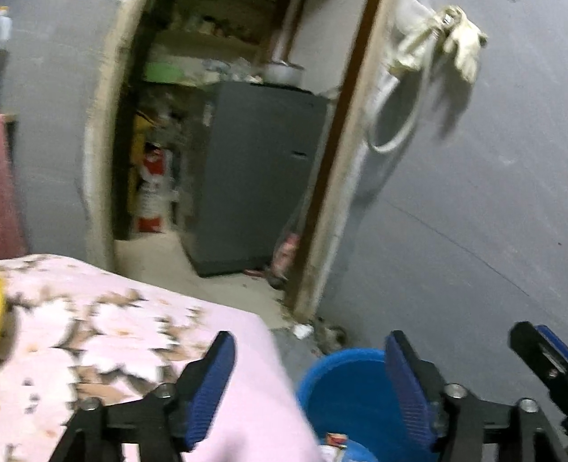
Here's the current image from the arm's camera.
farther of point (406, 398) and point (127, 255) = point (127, 255)
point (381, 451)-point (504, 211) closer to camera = point (381, 451)
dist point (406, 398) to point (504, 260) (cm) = 63
